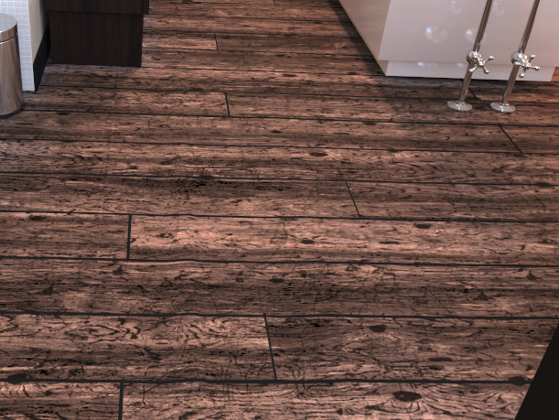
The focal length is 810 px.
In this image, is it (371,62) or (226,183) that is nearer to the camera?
(226,183)

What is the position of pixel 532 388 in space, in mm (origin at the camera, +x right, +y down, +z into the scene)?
(419, 296, 1372)

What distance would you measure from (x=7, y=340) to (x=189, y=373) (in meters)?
0.38

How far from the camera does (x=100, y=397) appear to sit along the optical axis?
1.51m

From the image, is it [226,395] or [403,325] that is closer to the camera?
[226,395]

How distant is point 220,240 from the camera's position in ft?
6.59

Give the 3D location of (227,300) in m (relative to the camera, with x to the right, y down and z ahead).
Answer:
(-0.12, 0.20, 1.80)

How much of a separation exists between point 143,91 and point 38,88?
0.35 m

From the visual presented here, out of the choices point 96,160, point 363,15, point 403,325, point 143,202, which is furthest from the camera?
point 363,15

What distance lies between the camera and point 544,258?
6.86ft

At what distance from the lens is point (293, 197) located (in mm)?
2229

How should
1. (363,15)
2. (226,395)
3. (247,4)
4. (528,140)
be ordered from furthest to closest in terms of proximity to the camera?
(247,4) > (363,15) > (528,140) > (226,395)

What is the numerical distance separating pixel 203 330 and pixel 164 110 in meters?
1.12

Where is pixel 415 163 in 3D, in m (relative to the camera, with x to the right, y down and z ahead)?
(0.41, -0.14, 2.48)

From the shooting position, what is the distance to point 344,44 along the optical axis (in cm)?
337

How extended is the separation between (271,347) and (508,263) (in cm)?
71

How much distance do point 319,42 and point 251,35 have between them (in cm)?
28

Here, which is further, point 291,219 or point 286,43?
point 286,43

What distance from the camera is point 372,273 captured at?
1.96 metres

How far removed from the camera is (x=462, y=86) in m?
2.85

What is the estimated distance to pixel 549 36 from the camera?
2.94 m

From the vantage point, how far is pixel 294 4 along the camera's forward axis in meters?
3.80

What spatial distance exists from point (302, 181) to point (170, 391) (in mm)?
919
